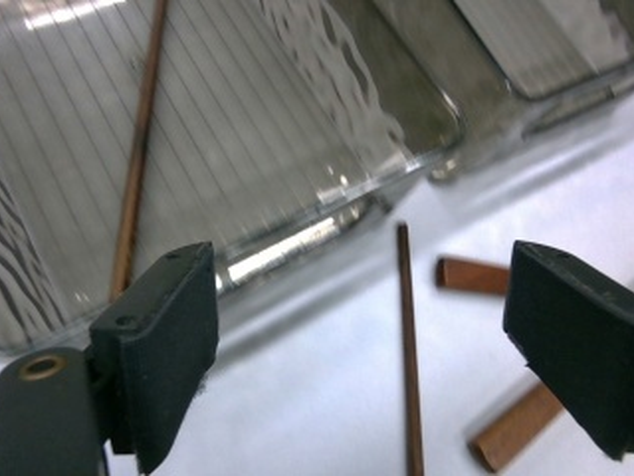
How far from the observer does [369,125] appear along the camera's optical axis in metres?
0.196

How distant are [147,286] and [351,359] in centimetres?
12.9

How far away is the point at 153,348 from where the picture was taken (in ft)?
0.222

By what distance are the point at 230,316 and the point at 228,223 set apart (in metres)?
0.042

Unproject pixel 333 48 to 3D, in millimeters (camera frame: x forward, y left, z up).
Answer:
(194, -8, 85)

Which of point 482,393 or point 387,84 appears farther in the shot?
point 482,393

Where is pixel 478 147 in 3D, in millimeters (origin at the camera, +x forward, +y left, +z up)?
(190, -72, 40)

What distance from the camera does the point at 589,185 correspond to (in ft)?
0.799

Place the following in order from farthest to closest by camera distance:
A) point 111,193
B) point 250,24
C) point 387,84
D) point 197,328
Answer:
point 250,24 > point 111,193 > point 387,84 > point 197,328

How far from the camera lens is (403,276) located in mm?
205

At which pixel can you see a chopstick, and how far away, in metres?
(409, 348), 0.195 metres

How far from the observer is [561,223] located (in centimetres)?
23.2

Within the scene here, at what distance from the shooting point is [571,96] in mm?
169

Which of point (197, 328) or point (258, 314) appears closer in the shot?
point (197, 328)

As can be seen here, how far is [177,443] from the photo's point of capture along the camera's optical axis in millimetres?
169

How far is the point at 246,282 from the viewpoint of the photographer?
0.545ft

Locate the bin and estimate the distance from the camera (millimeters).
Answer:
(385, 110), 181 millimeters

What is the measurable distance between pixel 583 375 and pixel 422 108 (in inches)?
4.40

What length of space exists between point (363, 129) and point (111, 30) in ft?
0.460
